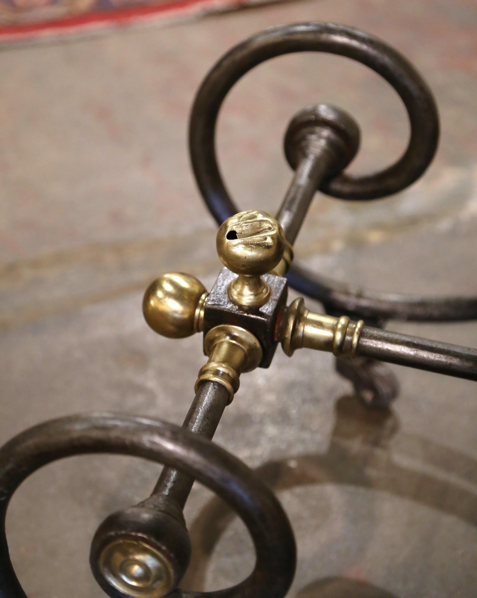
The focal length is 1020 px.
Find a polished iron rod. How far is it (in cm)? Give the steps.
Position in the image: (199, 426)
Edges: (168, 499), (218, 383)
Size in the image = sqrt((218 - 168)**2 + (499 - 383)**2) = 126 px
True size ~ 8.8 cm
Depth = focal length * true size / size in the image = 1020 * 8.8 / 126 = 71.2 cm
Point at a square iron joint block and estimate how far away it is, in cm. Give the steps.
Position in the image: (248, 314)
Edges: (209, 295), (275, 323)
Size in the image = sqrt((275 - 209)**2 + (323 - 295)**2) = 72 px
True size ~ 5.4 cm
Depth = focal length * true size / size in the image = 1020 * 5.4 / 72 = 76.5 cm
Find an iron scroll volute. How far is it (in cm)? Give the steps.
Position in the image: (316, 44)
Edges: (193, 110), (435, 106)
Size in the image = sqrt((435 - 193)**2 + (110 - 106)**2) = 242 px
True size ~ 21.7 cm
Depth = focal length * true size / size in the image = 1020 * 21.7 / 242 = 91.5 cm
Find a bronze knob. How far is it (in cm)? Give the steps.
Position in the image: (175, 305)
Edges: (169, 338), (181, 272)
Size in the image = sqrt((181 - 169)**2 + (338 - 272)**2) = 67 px
True size ~ 5.2 cm
Depth = focal length * true size / size in the image = 1020 * 5.2 / 67 = 79.2 cm
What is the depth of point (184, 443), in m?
0.629
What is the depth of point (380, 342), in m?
0.765
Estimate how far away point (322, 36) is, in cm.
87.7
